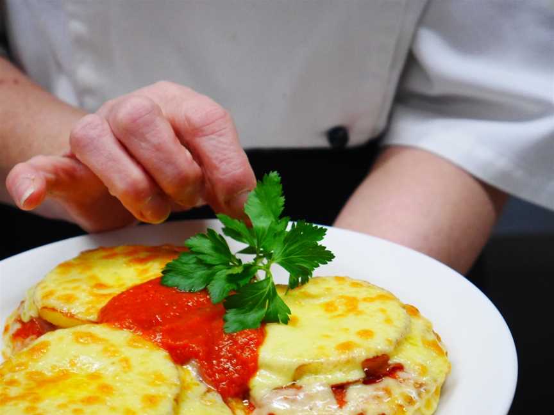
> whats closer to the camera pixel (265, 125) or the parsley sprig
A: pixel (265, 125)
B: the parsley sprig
B
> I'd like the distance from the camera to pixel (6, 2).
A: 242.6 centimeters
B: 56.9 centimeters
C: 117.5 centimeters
B
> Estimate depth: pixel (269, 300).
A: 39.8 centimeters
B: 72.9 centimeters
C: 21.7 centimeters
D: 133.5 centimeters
A
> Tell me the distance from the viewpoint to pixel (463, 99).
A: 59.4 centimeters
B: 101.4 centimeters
A
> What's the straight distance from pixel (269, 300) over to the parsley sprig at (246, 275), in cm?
1.9 centimeters
